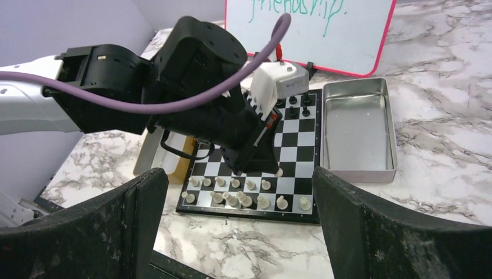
For alignment with the silver metal tray at (357,129), is a left correction of the hand required? (Y/N)
Answer:
N
